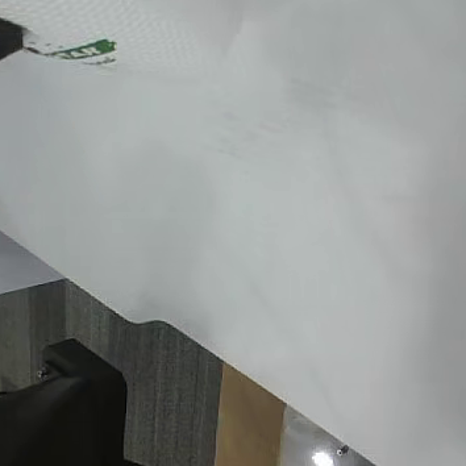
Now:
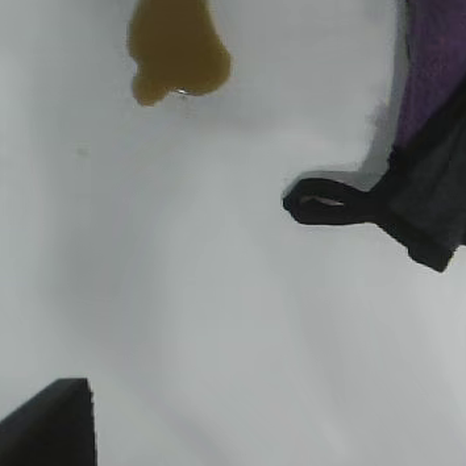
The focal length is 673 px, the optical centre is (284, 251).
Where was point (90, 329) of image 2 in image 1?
[460, 362]
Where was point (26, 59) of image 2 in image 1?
[451, 114]
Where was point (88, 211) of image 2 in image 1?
out of view
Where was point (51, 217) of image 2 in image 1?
[445, 254]
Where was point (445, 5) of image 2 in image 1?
out of view
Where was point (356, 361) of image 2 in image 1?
out of view
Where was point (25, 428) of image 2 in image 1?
on the gripper
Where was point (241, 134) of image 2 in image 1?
out of view
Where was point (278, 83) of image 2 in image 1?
out of view
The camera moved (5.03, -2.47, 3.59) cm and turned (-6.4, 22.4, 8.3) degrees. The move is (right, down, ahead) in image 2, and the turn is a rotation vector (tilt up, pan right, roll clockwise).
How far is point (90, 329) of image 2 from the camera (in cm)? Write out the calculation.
In image 1: (460, 362)
Lens distortion: small
Corrected for the turn = (460, 362) rotated by (6.4, -22.4, -8.3) degrees = (201, 277)
Parallax in x = 201 - 90 = 111 px
Pixels from centre = 201 - 284 = -83 px
Depth = (focal length · move right - pixels from centre · move ahead) / parallax = (673 · 5.03 - (-83) · 3.59) / 111 = (3385.19 - (-297.97)) / 111 = 3683.16 / 111 = 33.2 cm
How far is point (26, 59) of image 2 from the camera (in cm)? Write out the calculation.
In image 1: (451, 114)
Lens distortion: small
Corrected for the turn = (451, 114) rotated by (6.4, -22.4, -8.3) degrees = (158, 31)
Parallax in x = 158 - 26 = 132 px
Pixels from centre = 158 - 284 = -126 px
Depth = (focal length · move right - pixels from centre · move ahead) / parallax = (673 · 5.03 - (-126) · 3.59) / 132 = (3385.19 - (-452.34)) / 132 = 3837.53 / 132 = 29.1 cm
